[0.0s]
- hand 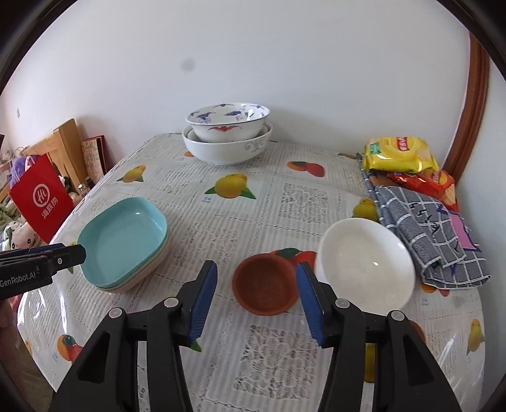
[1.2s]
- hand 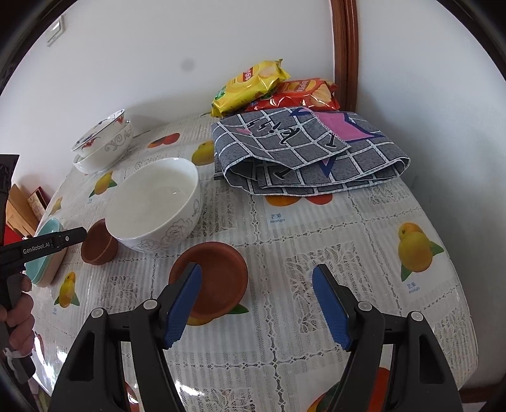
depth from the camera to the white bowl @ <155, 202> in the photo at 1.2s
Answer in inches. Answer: 9.3 inches
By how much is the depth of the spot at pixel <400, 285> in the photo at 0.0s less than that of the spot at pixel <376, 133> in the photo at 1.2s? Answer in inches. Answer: 3.0 inches
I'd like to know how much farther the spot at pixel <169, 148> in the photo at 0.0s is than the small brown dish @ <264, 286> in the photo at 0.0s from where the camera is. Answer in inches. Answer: 10.0 inches
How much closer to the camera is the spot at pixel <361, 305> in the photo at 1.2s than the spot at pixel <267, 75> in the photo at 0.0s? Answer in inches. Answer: 12.5 inches
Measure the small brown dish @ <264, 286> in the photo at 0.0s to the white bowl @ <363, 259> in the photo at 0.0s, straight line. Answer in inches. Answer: 5.1 inches
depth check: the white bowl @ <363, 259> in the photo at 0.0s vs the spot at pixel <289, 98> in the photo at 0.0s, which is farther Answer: the spot at pixel <289, 98> in the photo at 0.0s
